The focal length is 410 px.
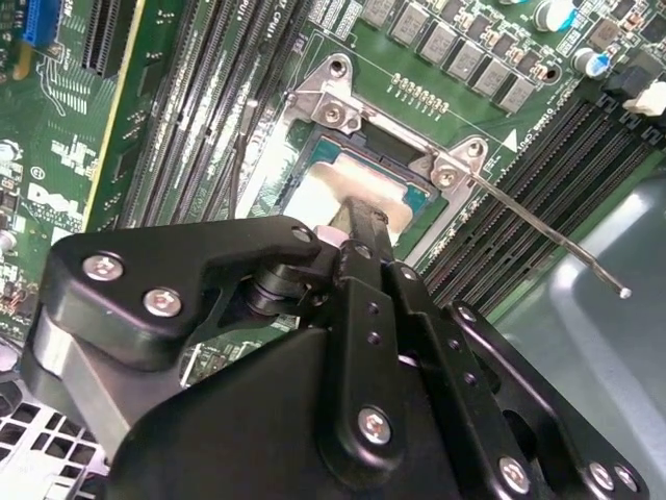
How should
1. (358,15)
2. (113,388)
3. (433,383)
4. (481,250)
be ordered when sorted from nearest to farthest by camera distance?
(113,388)
(433,383)
(358,15)
(481,250)

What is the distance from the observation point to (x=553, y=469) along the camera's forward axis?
8.6 centimetres

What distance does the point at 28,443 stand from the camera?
9.10 inches

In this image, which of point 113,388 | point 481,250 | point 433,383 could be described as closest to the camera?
point 113,388

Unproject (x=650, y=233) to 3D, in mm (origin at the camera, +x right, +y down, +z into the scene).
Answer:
(116, -5, 147)

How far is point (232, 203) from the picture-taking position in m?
0.160

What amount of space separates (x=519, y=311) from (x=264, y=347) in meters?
0.145

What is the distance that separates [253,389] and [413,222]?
0.357ft

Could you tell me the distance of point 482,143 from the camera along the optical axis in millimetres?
145

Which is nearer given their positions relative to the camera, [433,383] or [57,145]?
[433,383]

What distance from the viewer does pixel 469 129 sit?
144mm

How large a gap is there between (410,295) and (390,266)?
15 mm

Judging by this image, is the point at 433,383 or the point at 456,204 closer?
the point at 433,383

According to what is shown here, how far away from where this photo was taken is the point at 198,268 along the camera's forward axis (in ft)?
0.263

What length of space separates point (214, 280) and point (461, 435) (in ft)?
0.189

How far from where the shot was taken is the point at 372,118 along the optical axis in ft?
0.448

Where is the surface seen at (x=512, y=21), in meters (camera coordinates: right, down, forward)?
(0.056, -0.070, 0.126)

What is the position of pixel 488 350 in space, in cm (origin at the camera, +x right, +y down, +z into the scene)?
(4.1, 2.7, 10.8)

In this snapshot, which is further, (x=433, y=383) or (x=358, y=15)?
(x=358, y=15)

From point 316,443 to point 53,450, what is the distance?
248mm

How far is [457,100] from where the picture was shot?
0.456ft

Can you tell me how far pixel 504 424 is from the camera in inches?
3.03
